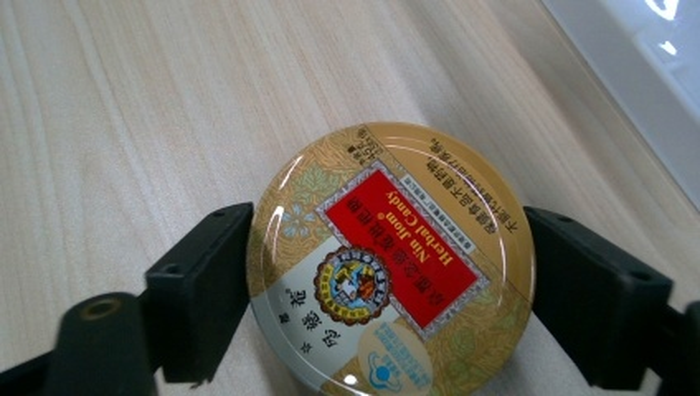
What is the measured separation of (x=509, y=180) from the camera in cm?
11.6

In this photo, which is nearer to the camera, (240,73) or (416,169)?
(416,169)

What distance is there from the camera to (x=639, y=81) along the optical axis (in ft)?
0.408

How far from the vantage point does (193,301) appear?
6.2 centimetres

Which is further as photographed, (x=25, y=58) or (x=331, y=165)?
(x=25, y=58)

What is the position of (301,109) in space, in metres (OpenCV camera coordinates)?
(-0.017, -0.030, 0.123)

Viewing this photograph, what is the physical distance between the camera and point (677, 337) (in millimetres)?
59

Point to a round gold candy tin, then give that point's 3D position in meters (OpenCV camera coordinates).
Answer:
(388, 264), at (0.009, 0.016, 0.087)

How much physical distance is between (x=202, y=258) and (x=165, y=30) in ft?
0.350

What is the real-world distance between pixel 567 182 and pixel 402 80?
0.064 m

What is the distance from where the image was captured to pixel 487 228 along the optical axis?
0.291 ft

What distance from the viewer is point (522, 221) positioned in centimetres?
8.6

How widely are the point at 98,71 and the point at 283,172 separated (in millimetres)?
90

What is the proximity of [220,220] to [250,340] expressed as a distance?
42 mm

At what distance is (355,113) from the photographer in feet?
0.403

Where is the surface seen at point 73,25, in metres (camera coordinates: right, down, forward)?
(-0.104, -0.065, 0.134)

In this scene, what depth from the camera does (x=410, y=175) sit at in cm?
9.3

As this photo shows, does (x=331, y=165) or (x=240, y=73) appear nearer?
(x=331, y=165)
